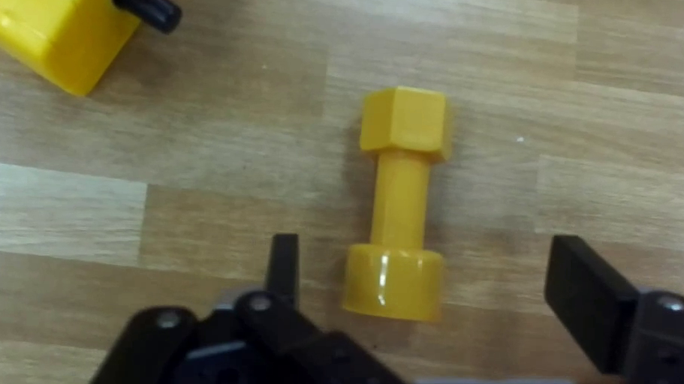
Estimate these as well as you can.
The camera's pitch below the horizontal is 82 degrees.
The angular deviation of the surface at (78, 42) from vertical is 0 degrees.
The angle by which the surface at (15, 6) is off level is 5 degrees.
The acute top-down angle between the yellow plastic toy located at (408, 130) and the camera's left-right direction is 83 degrees.
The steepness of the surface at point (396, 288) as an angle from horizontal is 12 degrees.
